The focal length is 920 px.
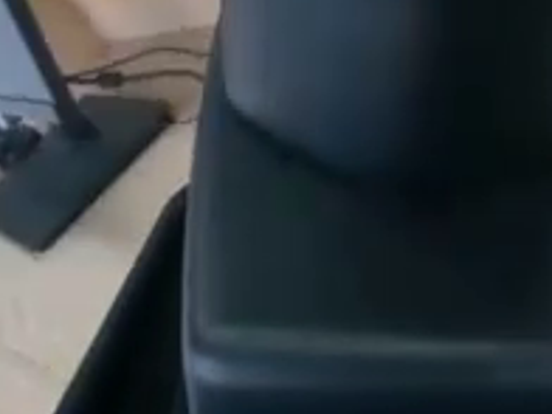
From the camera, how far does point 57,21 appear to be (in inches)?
41.87

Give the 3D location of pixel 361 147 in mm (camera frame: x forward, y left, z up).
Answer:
(72, -7, 5)

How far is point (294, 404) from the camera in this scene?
64 millimetres

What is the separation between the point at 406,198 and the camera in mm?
73

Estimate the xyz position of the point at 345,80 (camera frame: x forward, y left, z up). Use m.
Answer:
(0.069, -0.005, 0.009)

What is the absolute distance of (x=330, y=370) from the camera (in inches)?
2.49

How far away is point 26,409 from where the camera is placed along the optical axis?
582 millimetres

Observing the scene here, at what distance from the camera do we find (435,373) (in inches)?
2.47

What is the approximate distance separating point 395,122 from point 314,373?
0.79 inches

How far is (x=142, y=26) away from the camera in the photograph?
39.67 inches

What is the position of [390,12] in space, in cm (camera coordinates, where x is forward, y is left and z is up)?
(6.5, -0.8, 1.4)

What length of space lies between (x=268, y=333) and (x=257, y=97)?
21 millimetres

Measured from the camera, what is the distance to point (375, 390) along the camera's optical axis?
0.207 ft

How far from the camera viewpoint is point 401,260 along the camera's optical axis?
0.068 meters
